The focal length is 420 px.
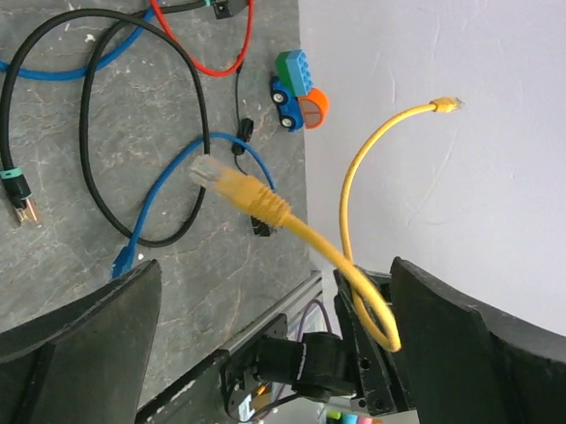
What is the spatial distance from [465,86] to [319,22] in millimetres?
299

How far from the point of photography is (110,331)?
9.7cm

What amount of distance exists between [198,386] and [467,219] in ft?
1.818

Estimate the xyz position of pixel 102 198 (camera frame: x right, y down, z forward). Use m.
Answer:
(-0.153, -0.011, 0.353)

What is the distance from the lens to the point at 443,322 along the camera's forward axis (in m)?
0.095

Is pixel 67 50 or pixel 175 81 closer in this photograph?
pixel 67 50

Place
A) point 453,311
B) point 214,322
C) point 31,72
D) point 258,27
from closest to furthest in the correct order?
point 453,311 < point 31,72 < point 214,322 < point 258,27

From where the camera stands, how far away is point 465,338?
0.084 meters

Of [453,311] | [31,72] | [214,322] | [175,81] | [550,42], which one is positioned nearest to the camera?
[453,311]

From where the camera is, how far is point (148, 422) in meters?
0.423

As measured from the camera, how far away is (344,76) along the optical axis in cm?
80.9

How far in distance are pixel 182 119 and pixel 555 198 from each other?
634 mm

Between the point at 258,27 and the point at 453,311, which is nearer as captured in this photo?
the point at 453,311

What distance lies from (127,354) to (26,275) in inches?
9.79

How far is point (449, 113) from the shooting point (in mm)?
753

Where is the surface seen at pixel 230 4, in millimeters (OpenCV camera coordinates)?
(-65, -258, 519)

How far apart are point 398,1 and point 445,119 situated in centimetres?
23.0

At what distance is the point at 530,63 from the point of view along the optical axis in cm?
69.4

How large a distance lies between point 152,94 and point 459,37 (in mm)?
565

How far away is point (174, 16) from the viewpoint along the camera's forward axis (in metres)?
0.458

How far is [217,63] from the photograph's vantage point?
1.751 feet

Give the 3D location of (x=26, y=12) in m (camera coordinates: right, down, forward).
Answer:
(-0.188, -0.147, 0.304)
